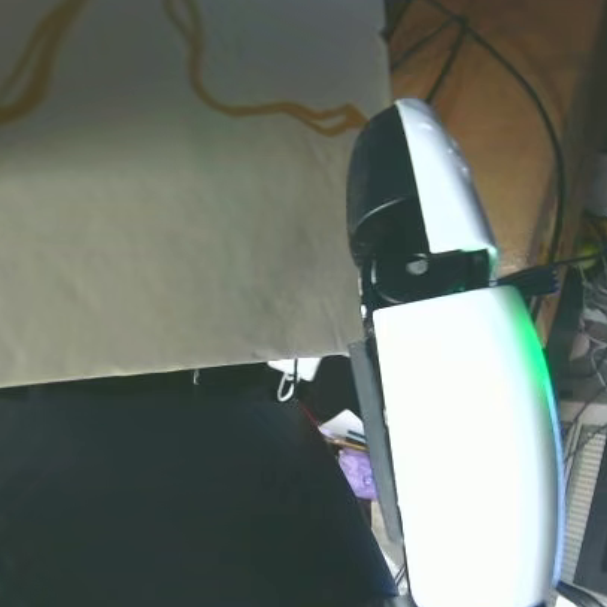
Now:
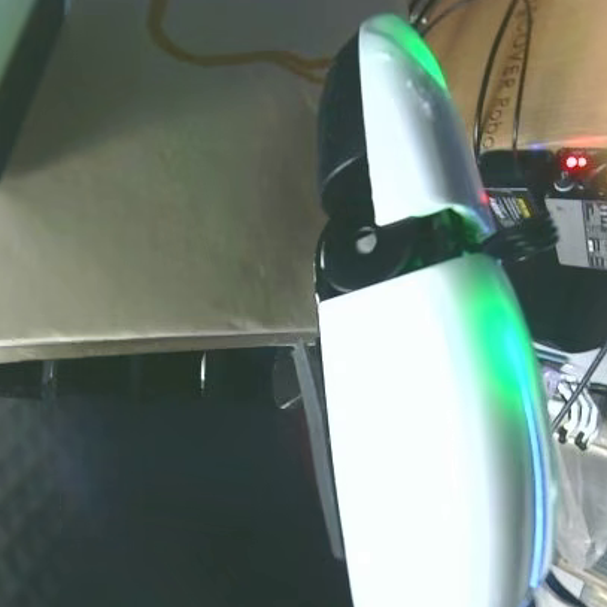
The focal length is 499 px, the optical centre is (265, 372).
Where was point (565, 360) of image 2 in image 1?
hidden
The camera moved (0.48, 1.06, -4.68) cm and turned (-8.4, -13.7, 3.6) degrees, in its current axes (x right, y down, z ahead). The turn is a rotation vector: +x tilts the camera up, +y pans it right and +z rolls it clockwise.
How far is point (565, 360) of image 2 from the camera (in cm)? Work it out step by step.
In image 1: hidden, so can't triangulate
Depth: about 71.9 cm
